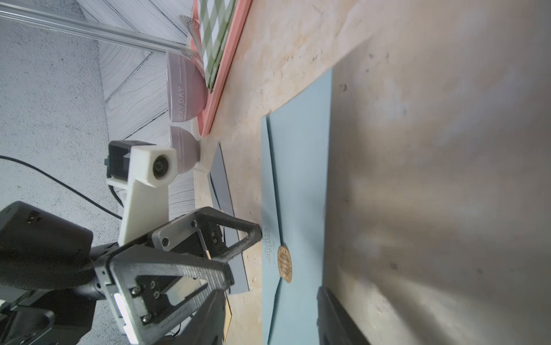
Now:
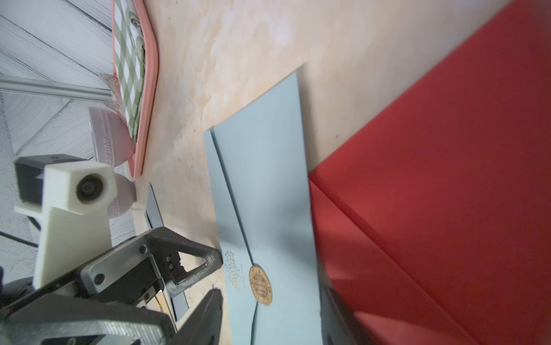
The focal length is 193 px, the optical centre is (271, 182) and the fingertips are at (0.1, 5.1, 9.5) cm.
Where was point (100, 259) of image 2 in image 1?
[165, 226]
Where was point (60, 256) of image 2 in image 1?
[138, 221]
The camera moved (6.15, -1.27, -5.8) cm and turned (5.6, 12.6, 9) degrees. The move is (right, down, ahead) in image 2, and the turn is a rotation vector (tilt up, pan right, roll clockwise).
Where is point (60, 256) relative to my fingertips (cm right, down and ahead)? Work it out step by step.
In image 1: (138, 221)
Lens distortion: small, but non-square pixels can throw off triangulation
Estimated depth ≈ 12.7 cm
Right of the camera ≈ -13.9 cm
Down from the camera ≈ 4.5 cm
Offset = (right, down, depth) - fingertips = (-13.9, 4.5, 12.7) - (0.1, 5.1, 9.5) = (-14.0, -0.6, 3.2) cm
If I closed now, would that point be between the fingertips? no
